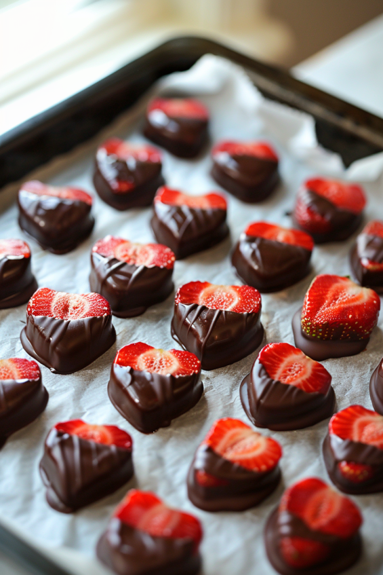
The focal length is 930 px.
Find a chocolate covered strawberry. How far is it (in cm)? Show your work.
Pixel: (154, 385)
Edges: (108, 390), (200, 380)
Apparent span = sqrt((200 - 108)^2 + (390 - 380)^2) = 93 px
True span ≈ 3.6 cm
Depth = focal length * true span / apparent span = 930 * 3.6 / 93 = 36.0 cm
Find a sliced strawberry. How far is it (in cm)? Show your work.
Pixel: (158, 360)
Edges: (116, 354), (200, 366)
Apparent span = sqrt((200 - 116)^2 + (366 - 354)^2) = 85 px
True span ≈ 3.4 cm
Depth = focal length * true span / apparent span = 930 * 3.4 / 85 = 37.2 cm
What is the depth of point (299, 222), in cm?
44.3
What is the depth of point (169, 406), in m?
0.363
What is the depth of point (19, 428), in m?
0.363
